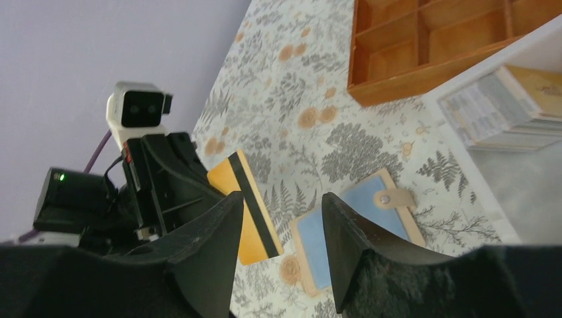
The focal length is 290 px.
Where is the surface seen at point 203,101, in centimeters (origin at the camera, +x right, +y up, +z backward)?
(-22.2, 16.9, -78.9)

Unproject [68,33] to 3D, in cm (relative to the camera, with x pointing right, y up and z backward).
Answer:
(-43.8, 26.2, -57.7)

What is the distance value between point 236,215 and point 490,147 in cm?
22.9

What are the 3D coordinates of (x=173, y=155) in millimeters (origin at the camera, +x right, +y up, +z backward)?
(-105, 7, -273)

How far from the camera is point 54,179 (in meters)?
0.276

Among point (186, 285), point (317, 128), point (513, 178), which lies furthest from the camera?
point (317, 128)

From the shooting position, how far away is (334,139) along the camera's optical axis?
1.396 ft

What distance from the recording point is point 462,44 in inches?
13.26

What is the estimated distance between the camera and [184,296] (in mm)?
63

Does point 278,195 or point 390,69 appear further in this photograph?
point 278,195

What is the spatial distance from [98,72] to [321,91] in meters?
0.498

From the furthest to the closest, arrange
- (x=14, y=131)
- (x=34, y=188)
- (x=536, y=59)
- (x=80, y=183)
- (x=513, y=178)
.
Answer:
(x=34, y=188)
(x=14, y=131)
(x=80, y=183)
(x=513, y=178)
(x=536, y=59)

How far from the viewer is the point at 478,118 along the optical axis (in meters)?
0.235

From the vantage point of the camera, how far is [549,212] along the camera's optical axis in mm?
242

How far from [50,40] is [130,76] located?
153mm

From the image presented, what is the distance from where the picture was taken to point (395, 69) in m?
0.388

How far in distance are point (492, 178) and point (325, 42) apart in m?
0.348

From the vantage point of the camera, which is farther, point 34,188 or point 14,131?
point 34,188

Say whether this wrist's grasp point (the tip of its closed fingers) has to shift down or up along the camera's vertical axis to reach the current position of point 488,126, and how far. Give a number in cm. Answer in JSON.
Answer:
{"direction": "up", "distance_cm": 4.7}

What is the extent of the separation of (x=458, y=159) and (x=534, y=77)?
93 mm

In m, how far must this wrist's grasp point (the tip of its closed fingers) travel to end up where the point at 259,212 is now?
0.072

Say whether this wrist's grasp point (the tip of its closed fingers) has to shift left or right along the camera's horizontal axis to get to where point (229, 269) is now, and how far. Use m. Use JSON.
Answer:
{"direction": "left", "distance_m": 0.020}

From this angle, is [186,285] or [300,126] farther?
[300,126]

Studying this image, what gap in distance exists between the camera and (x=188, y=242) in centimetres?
7.9

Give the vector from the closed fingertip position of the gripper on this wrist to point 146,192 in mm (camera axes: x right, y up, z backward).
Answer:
(-130, -10, -121)

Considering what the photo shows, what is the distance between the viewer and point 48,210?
0.902 ft

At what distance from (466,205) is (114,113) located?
362mm
